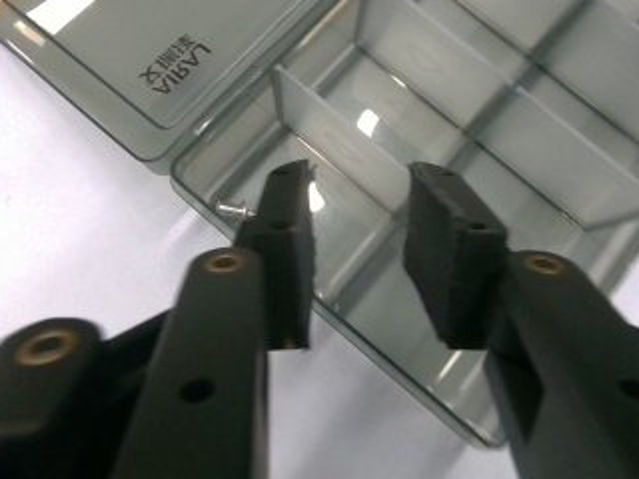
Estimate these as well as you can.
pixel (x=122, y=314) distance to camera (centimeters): 16.5
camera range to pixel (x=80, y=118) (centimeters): 17.8
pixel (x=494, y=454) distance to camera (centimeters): 16.0
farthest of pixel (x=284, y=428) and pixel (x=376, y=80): pixel (x=376, y=80)
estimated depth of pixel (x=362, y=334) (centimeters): 15.2
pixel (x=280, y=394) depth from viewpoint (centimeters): 16.1
